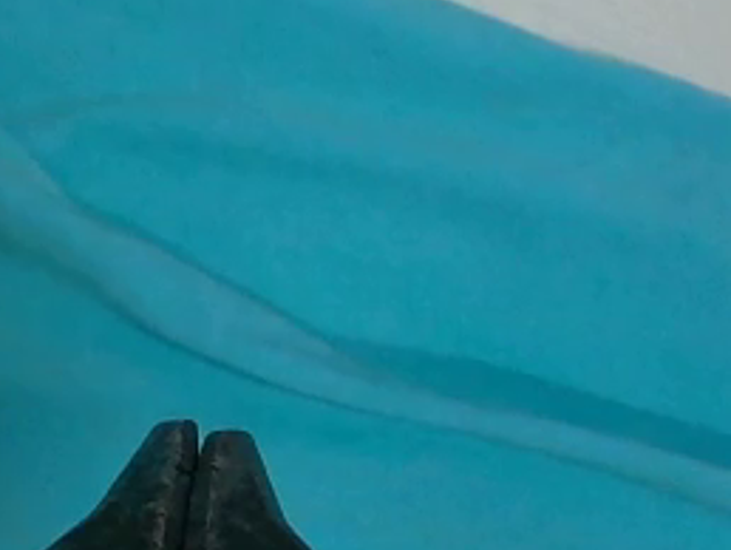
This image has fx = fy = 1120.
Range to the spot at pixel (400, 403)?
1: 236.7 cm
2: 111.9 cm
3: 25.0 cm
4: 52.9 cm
3
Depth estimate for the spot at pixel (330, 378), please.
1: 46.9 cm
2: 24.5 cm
2
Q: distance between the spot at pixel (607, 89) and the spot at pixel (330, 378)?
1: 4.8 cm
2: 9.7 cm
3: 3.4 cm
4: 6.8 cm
2
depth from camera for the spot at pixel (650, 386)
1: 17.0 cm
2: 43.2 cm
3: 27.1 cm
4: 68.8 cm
3
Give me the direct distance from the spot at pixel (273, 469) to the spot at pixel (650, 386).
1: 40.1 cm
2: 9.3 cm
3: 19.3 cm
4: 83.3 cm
2
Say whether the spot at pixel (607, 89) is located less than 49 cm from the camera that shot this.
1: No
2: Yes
2
